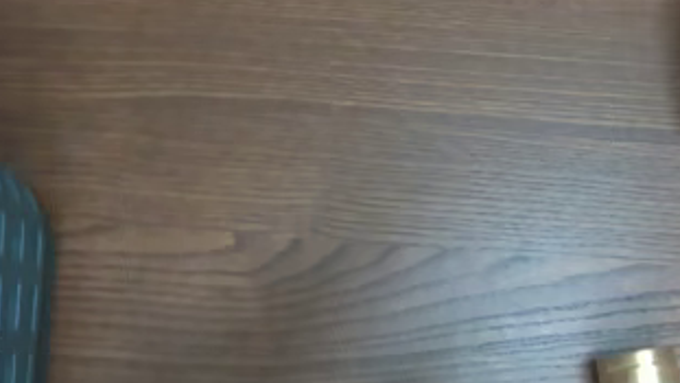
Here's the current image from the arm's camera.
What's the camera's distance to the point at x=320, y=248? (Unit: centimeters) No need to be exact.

46 cm.

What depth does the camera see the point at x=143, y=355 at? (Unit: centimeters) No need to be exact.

45 cm.

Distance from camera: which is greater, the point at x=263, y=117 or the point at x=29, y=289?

The point at x=263, y=117.

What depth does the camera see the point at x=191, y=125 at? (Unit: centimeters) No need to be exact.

48 cm.

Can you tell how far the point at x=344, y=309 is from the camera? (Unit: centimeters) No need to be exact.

45 cm.

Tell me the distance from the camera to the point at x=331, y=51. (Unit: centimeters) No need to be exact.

49 cm.

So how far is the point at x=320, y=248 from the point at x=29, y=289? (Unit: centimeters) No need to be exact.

16 cm.

